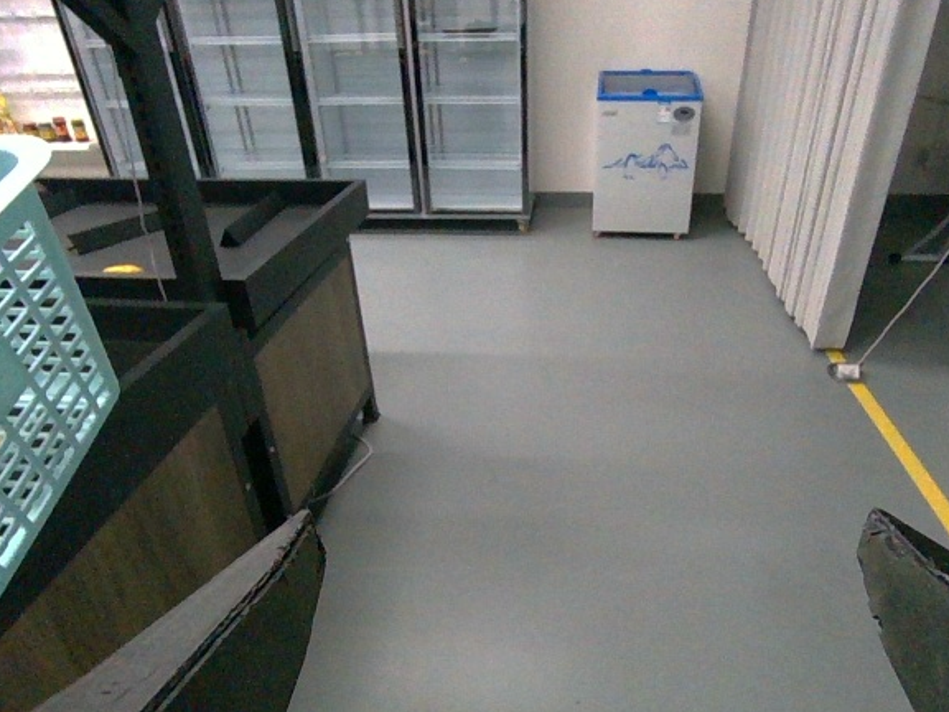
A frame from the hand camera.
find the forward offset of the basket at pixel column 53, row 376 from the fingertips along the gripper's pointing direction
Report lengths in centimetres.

26.4 cm.

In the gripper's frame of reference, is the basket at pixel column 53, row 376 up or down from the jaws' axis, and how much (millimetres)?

125 mm down.

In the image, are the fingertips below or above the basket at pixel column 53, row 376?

Below.

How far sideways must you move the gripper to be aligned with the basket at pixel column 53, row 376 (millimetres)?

292 mm to the left.

